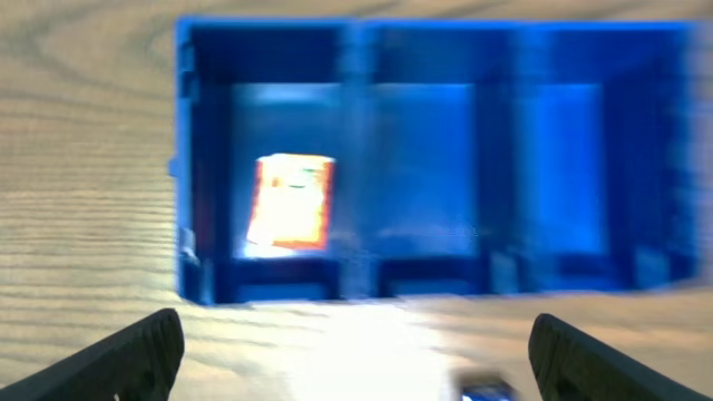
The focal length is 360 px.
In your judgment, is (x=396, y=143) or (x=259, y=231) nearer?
(x=259, y=231)

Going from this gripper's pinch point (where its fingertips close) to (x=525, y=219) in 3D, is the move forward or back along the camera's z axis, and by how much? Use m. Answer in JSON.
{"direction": "forward", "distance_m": 0.111}

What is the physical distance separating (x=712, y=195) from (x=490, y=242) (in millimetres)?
202

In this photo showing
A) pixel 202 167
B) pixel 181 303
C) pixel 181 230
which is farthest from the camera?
pixel 181 303

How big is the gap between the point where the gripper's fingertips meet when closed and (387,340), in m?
0.192

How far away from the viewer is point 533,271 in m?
0.206

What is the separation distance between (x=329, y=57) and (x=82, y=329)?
0.865 ft

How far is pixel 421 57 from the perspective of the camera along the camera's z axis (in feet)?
0.783

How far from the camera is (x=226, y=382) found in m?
0.265

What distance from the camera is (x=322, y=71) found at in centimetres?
26.0

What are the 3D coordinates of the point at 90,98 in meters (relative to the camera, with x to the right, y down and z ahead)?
(-0.196, -0.078, 0.272)

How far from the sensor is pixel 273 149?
10.84 inches

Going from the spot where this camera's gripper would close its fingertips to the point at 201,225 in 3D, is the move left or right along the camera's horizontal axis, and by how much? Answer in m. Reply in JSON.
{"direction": "left", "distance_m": 0.089}

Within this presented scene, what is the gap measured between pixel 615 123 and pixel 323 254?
0.771 ft

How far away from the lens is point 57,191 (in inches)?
10.53

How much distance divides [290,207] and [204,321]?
0.370ft

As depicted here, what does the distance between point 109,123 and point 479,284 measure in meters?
0.296

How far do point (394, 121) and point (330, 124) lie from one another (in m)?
0.050

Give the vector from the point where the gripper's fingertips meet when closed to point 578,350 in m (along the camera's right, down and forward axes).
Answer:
(0.047, -0.005, -0.023)

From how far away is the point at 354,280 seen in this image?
20.6cm

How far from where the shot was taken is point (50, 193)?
0.267 metres

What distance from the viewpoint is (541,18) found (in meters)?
0.294

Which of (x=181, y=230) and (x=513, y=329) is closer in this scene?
(x=181, y=230)

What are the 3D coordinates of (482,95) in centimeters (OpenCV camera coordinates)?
(10.0, -7.9, 26.8)

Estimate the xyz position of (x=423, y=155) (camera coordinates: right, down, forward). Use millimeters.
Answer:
(59, -36, 282)

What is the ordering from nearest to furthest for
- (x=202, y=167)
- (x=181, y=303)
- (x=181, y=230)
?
(x=181, y=230) → (x=202, y=167) → (x=181, y=303)
